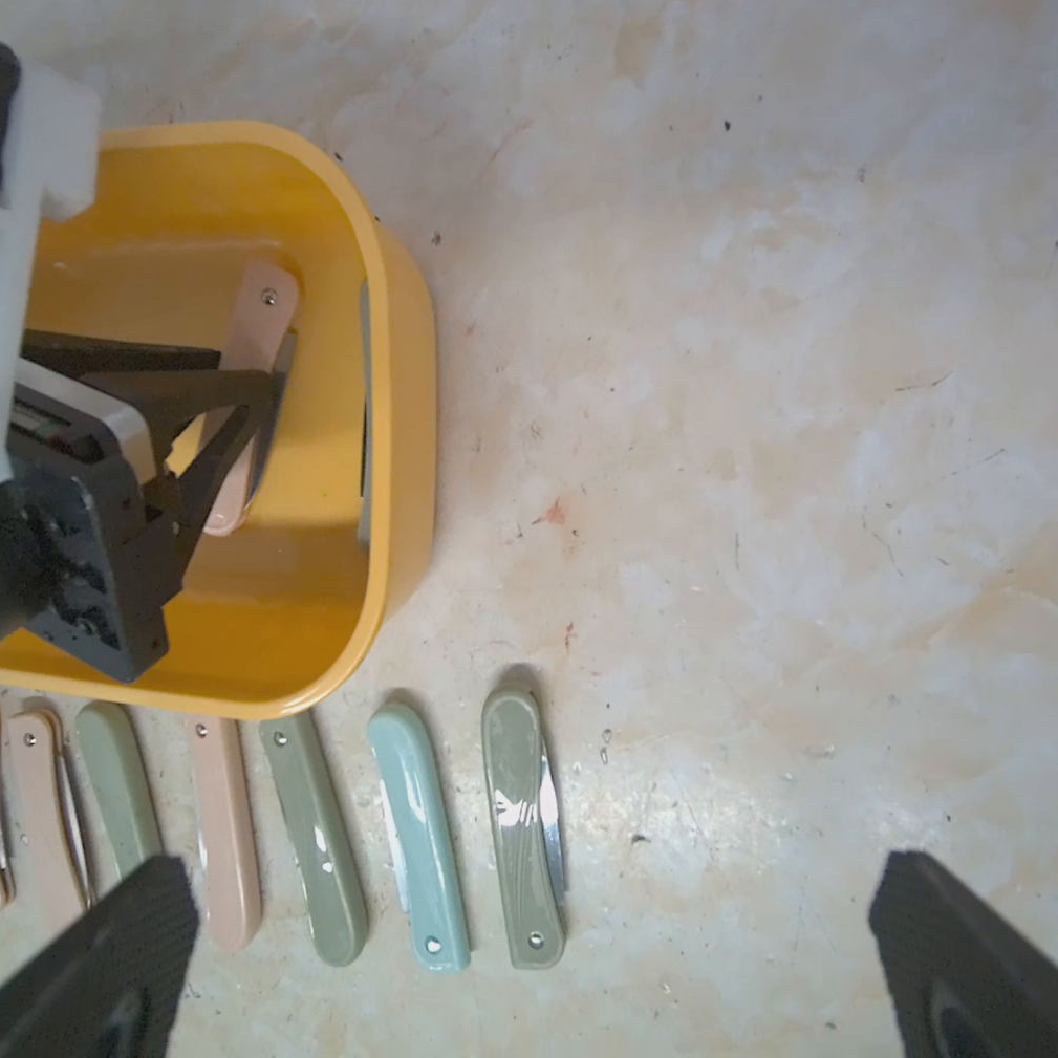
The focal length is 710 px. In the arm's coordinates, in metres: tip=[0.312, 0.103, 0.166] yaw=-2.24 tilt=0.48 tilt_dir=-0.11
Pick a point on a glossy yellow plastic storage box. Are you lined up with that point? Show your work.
Glossy yellow plastic storage box: at (215, 195)
Where the gripper would land: (664, 584)
Error right in the picture ≈ -0.152 m
Error up in the picture ≈ 0.122 m
Picture right, in the arm's axes = (cos(yaw), sin(yaw)) = (cos(-2.24), sin(-2.24)) = (-0.620, -0.784)
Picture up, in the arm's axes = (-sin(yaw), cos(yaw)) = (0.784, -0.620)
Move = error right * picture right + error up * picture up = -0.152 * (-0.620, -0.784) + 0.122 * (0.784, -0.620) = (0.190, 0.044) m
New position = tip + move = (0.312, 0.103) + (0.190, 0.044) = (0.502, 0.147) m
Length of the move = sqrt(0.190^2 + 0.044^2) = 0.195 m
Lined up (within 0.02 m)? 0.195 >= 0.02, so no
